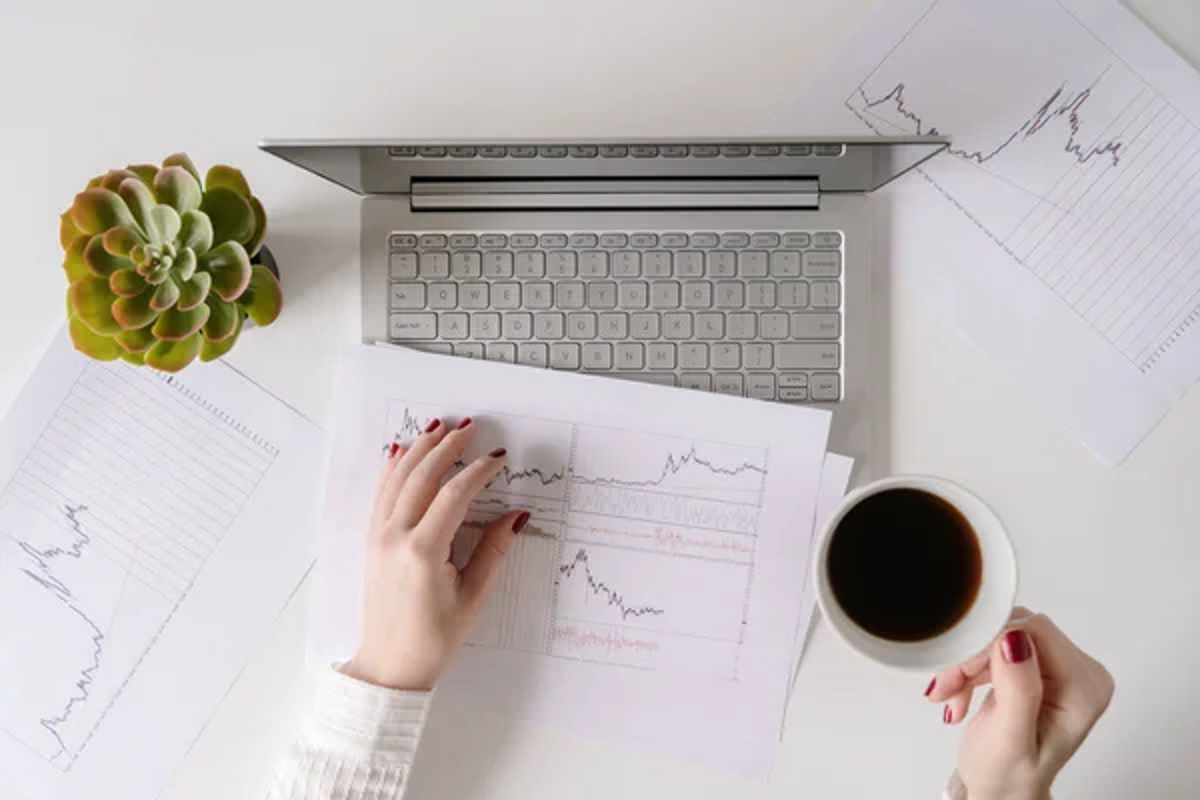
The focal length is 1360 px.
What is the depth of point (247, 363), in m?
0.795
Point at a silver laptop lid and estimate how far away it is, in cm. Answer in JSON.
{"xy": [609, 161], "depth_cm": 75.8}
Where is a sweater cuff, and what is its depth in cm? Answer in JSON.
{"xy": [367, 719], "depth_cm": 76.1}
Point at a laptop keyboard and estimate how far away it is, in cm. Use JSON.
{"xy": [633, 305], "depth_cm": 77.6}
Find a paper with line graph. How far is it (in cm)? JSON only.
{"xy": [601, 547], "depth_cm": 78.2}
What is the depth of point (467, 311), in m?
0.780
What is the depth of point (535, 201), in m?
0.773
